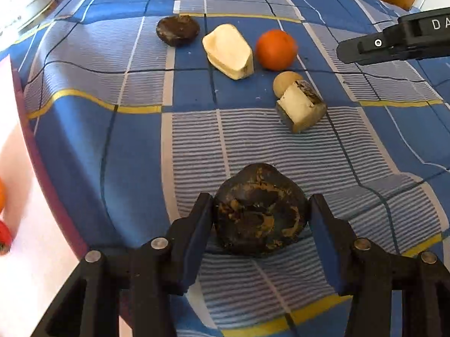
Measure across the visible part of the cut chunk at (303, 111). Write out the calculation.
Real span ≈ 3.3 cm
Endpoints: (285, 89), (314, 124)
Span in pixels = √((314 − 285)² + (124 − 89)²) = 45 px
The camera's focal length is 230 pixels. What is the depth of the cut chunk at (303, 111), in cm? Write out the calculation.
Distance = focal length × real span / span in pixels = 230 × 3.3 / 45 = 16.9 cm
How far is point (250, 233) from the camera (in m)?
0.101
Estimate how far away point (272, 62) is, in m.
0.204
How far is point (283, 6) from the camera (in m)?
0.313
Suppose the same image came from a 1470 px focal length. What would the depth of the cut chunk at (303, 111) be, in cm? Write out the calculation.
Distance = focal length × real span / span in pixels = 1470 × 3.3 / 45 = 107.8 cm
